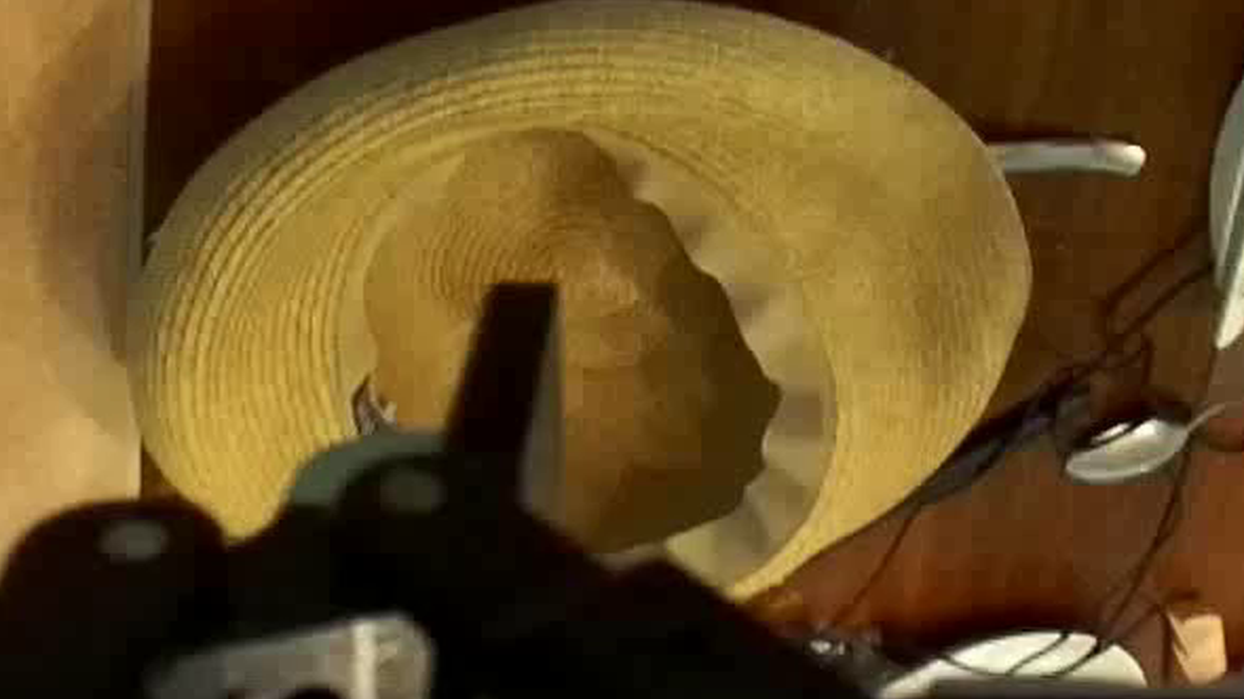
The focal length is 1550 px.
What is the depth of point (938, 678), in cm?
85.9
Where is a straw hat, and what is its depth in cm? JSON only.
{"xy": [879, 189], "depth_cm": 53.7}
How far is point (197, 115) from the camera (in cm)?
58.0
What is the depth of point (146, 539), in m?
0.11
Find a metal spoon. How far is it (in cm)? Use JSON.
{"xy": [1128, 450], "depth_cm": 81.7}
